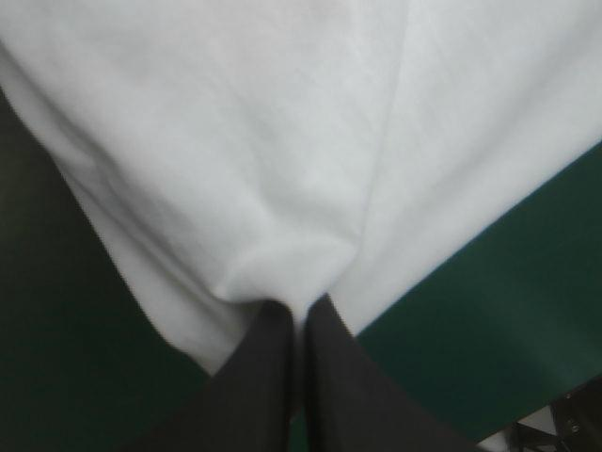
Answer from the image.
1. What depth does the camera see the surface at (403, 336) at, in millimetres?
About 197mm
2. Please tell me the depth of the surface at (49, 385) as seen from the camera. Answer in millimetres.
About 182mm
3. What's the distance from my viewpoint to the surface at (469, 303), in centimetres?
About 19.7cm
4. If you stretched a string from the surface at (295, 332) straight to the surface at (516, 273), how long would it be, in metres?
About 0.128m
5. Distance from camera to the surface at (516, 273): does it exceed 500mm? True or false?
False
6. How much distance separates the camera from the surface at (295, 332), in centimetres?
About 10.7cm
